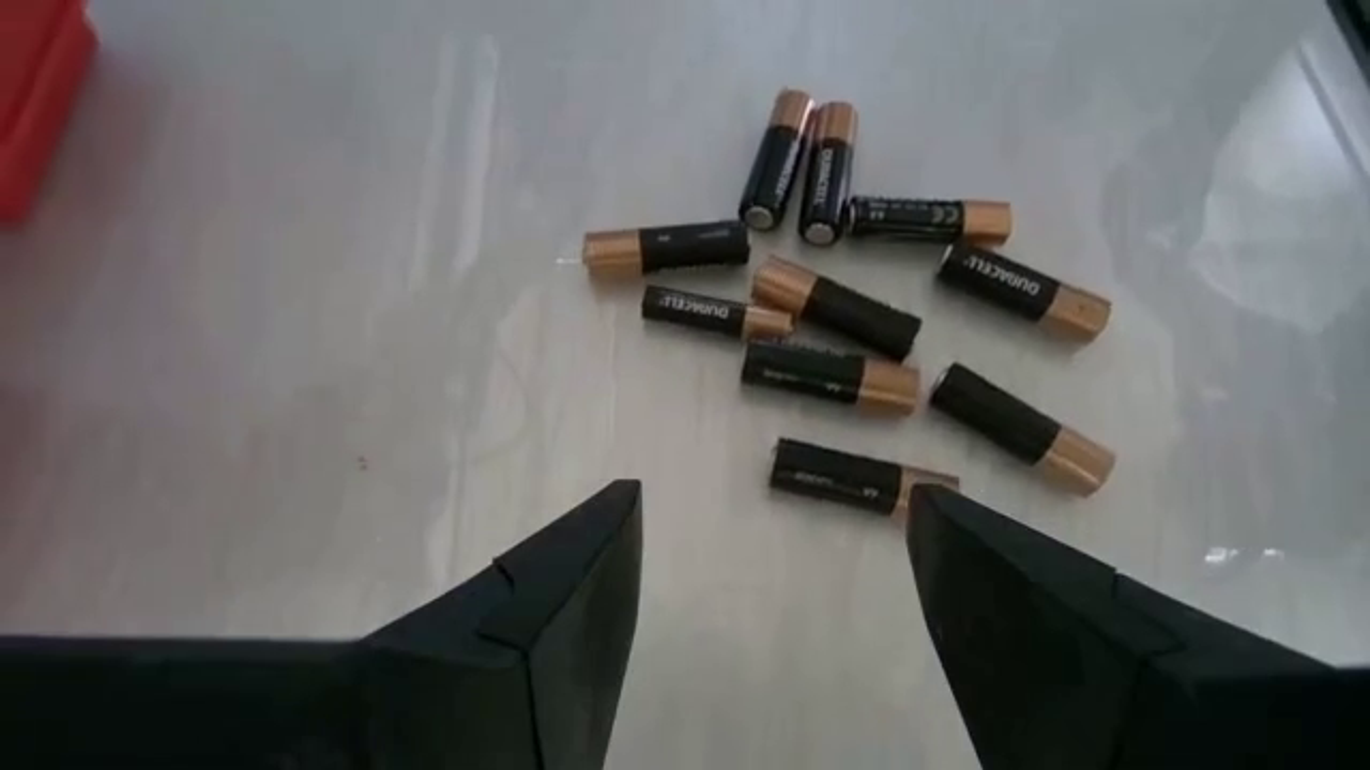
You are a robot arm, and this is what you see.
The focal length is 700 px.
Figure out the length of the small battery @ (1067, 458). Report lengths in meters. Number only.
0.049

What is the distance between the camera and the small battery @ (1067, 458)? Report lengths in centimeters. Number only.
18.2

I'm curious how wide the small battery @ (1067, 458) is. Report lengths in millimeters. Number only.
14

